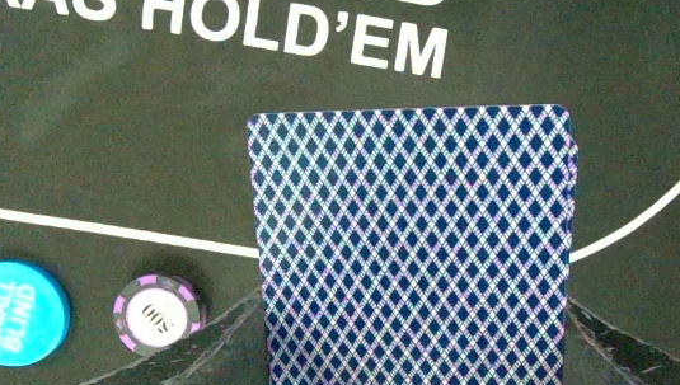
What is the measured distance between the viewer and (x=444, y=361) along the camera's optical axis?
10.8 centimetres

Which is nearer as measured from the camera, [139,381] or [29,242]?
[139,381]

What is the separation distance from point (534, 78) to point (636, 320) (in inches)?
5.05

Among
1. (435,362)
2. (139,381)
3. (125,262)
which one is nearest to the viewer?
(139,381)

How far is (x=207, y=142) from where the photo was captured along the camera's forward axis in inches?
10.37

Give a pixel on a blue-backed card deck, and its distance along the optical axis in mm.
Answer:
(413, 239), 107 mm

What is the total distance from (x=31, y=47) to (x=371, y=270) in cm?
22.7

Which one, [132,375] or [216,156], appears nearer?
[132,375]

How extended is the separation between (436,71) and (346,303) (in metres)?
0.165

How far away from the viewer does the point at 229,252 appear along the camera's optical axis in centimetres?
26.6

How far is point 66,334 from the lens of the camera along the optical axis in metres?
0.276

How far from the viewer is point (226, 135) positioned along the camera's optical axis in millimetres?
262

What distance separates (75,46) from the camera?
266 millimetres

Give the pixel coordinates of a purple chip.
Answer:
(159, 311)

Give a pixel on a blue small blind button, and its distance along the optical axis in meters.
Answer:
[12, 311], 0.271 meters

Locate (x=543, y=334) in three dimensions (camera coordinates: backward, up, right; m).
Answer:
(-0.102, -0.028, 0.040)

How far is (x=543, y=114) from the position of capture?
3.92 inches

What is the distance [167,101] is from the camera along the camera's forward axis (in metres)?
0.264

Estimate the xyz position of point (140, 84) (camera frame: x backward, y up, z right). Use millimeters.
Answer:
(-264, 48, -89)

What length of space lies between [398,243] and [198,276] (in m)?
0.180
